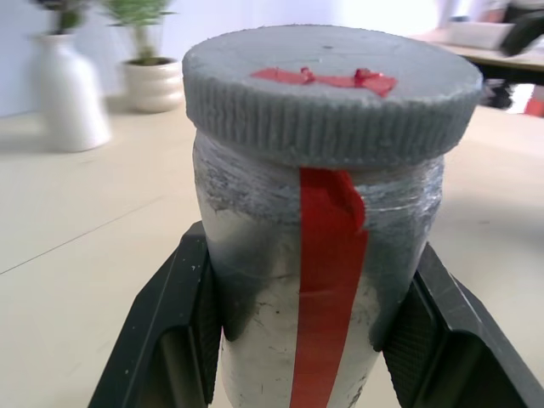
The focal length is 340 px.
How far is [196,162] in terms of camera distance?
6.1 cm

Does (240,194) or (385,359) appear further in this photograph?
(385,359)

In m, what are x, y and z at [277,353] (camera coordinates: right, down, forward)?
(0.001, 0.030, 0.069)

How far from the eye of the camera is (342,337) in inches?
2.56

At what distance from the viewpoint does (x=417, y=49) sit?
0.069m

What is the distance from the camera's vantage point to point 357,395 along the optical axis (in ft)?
0.280

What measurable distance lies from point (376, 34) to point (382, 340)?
6.9 centimetres

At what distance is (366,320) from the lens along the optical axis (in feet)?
0.209

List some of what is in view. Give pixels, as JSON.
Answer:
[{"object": "lid", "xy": [332, 78]}]

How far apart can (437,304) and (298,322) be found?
2.5 cm

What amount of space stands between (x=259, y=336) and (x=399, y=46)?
0.067 m

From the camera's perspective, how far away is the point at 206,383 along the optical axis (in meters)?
0.068

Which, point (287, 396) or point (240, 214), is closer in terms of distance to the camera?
point (240, 214)

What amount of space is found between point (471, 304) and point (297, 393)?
0.138 ft

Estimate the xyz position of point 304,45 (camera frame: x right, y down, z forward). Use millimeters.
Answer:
(7, -32, 67)

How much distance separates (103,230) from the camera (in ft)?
0.914

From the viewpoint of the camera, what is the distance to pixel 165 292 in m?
0.063
